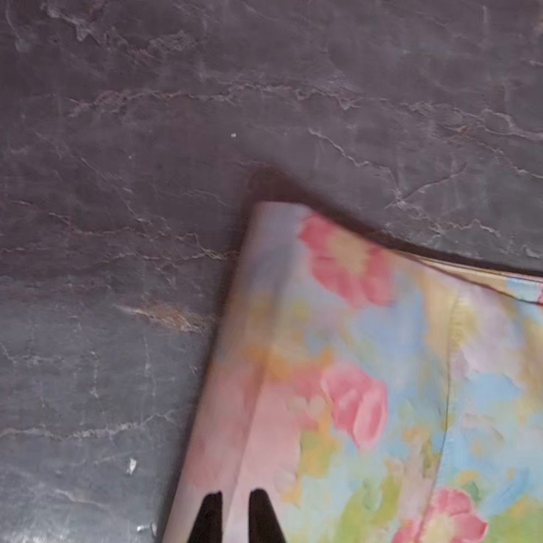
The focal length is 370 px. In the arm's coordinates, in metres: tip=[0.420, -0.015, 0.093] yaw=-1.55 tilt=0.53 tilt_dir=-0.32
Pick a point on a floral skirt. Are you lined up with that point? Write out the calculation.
Floral skirt: pixel (495, 438)
Spot straight below the gripper: (200, 429)
Gap right in the image ≈ 0.146 m
Gap up in the image ≈ -0.010 m
Image right, in the arm's axes = (cos(yaw), sin(yaw)) = (cos(-1.55), sin(-1.55)) = (0.021, -1.000)
Image up, in the arm's axes = (-sin(yaw), cos(yaw)) = (1.000, 0.021)
Move = gap right × image right + gap up × image up = 0.146 × (0.021, -1.000) + (-0.010) × (1.000, 0.021) = (-0.007, -0.146) m
Goal = tip + move = (0.420, -0.015) + (-0.007, -0.146) = (0.413, -0.161) m
Distance to move = √((-0.007)² + (-0.146)²) = 0.146 m
Lined up (within 0.02 m)? 0.146 ≥ 0.02, so no
